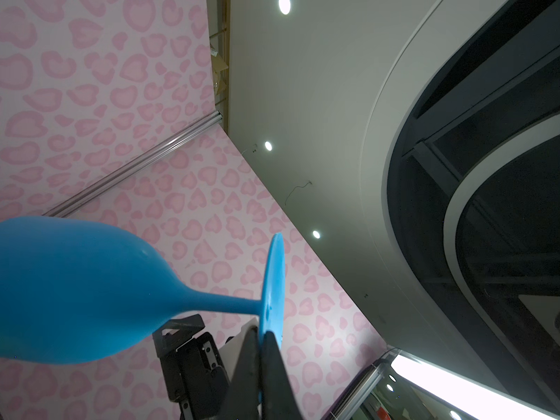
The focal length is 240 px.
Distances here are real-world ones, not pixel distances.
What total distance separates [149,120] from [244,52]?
187.1 centimetres

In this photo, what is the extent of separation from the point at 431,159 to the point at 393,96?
80.0cm

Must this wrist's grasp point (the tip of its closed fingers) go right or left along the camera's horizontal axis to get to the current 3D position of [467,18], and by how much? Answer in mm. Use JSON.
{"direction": "right", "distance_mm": 814}

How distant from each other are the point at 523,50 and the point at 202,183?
1.758 metres

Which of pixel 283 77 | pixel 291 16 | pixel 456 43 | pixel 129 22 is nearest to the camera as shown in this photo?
pixel 129 22

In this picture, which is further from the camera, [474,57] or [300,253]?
[474,57]

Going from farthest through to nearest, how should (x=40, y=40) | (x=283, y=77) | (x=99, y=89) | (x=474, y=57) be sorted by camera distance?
1. (x=283, y=77)
2. (x=474, y=57)
3. (x=99, y=89)
4. (x=40, y=40)

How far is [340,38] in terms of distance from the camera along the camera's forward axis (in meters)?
1.510

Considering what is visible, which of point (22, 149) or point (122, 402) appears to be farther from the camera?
point (122, 402)

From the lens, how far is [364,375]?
790mm

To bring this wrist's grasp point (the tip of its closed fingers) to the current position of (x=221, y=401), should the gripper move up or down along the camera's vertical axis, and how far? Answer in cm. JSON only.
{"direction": "down", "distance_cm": 15.7}

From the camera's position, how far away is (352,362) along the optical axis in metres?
0.813

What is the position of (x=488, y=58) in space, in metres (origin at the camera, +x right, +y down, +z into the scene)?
(1.175, -0.807, 1.449)

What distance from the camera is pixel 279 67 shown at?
199.5 centimetres

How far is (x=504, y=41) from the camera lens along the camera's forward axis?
1391 millimetres

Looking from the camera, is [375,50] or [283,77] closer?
[375,50]

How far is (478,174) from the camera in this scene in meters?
1.397

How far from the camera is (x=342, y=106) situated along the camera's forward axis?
1.802 m

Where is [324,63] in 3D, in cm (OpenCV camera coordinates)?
(30.6, -96.3, 168.6)

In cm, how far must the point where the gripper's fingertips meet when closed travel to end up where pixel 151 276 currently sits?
6.7

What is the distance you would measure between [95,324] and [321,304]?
820 mm

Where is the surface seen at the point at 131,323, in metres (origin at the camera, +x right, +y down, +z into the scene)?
(-0.074, 0.053, 0.111)

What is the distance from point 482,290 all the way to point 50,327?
2532 millimetres

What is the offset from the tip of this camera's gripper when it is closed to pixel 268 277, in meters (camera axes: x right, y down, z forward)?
(0.003, -0.021, 0.016)

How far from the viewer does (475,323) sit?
228.6cm

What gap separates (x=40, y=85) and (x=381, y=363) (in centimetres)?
112.6

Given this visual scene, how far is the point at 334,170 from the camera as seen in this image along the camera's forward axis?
2284 millimetres
